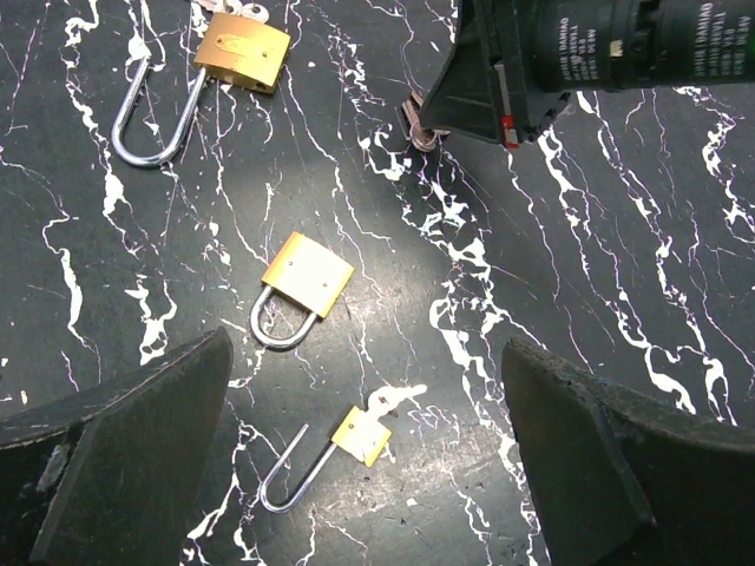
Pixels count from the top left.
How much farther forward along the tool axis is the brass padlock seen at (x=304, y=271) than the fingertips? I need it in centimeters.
11.4cm.
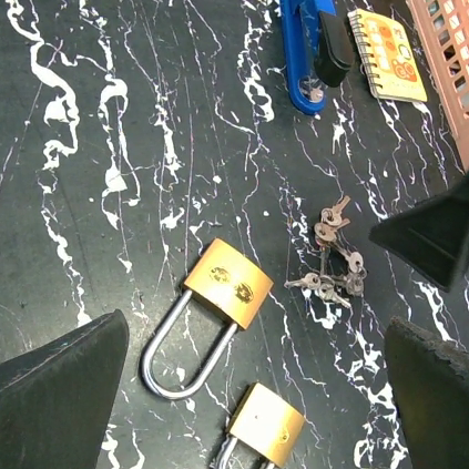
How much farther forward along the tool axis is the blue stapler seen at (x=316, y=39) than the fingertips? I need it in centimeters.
32.0cm.
